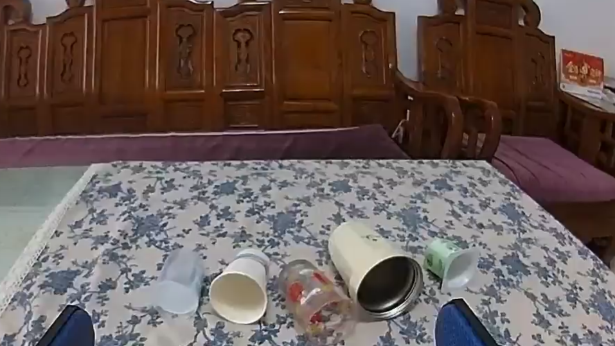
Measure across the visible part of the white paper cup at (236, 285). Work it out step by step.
True size ≈ 7.0 cm
Edge pixels: (210, 285), (267, 287)
Apparent size = √((267 − 210)² + (287 − 285)²) = 57 px
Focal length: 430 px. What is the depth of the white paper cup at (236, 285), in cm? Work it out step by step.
Distance from the camera = focal length × true size / apparent size = 430 × 7.0 / 57 = 52.8 cm
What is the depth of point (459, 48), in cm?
157.2
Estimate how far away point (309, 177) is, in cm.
91.7
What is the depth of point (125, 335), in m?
0.480
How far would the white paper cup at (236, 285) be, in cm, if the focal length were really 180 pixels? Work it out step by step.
Distance from the camera = focal length × true size / apparent size = 180 × 7.0 / 57 = 22.1 cm
